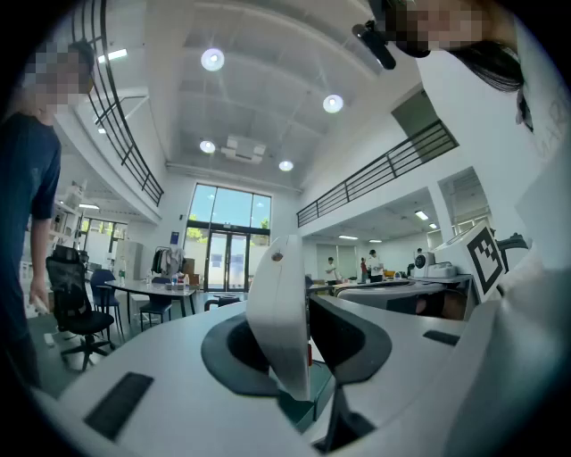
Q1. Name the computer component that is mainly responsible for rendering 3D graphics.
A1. The graphics processor (GPU)

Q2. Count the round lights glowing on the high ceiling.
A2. There are four round lights on the ceiling.

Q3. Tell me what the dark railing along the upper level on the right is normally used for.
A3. Stopping people from falling

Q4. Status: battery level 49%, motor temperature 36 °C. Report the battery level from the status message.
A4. 49%

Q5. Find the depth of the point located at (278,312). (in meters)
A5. 0.06

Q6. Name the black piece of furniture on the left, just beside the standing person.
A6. An office chair

